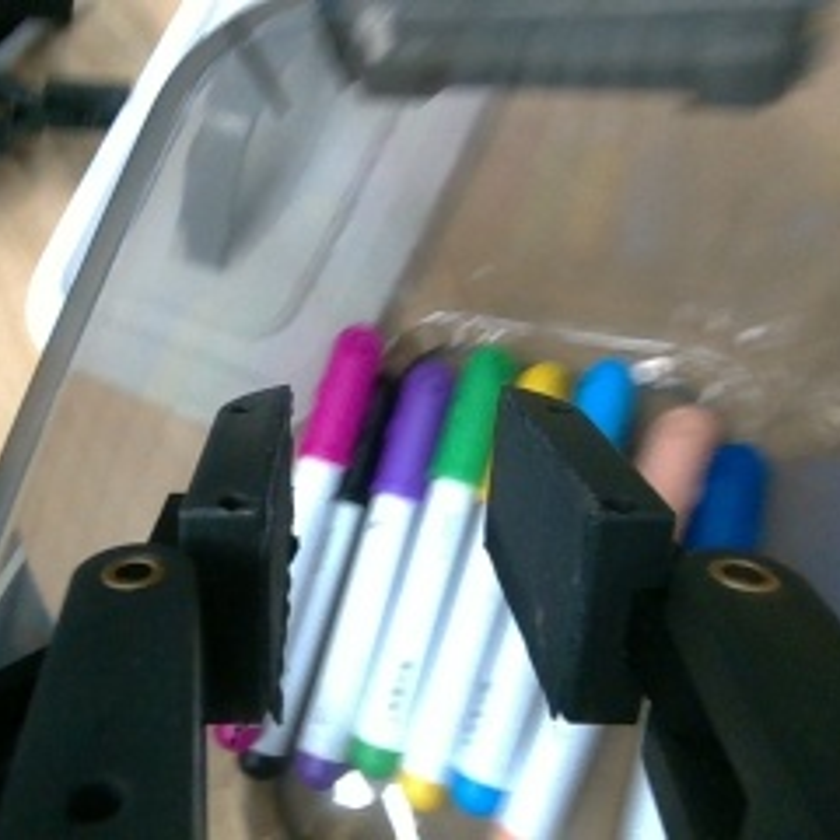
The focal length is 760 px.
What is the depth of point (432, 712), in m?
0.22
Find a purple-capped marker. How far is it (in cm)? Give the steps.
Pixel: (397, 488)
Opposite edges: (313, 787), (433, 363)
Apparent size = sqrt((433 - 313)^2 + (787 - 363)^2) = 441 px
True size ≈ 13.6 cm
Distance = focal length * true size / apparent size = 760 * 13.6 / 441 = 23.4 cm
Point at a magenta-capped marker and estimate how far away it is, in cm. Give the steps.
Pixel: (351, 372)
Opposite edges: (322, 459), (366, 326)
Apparent size = sqrt((366 - 322)^2 + (459 - 326)^2) = 140 px
True size ≈ 4.8 cm
Distance = focal length * true size / apparent size = 760 * 4.8 / 140 = 26.1 cm
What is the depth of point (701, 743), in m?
0.06
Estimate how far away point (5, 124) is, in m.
0.33
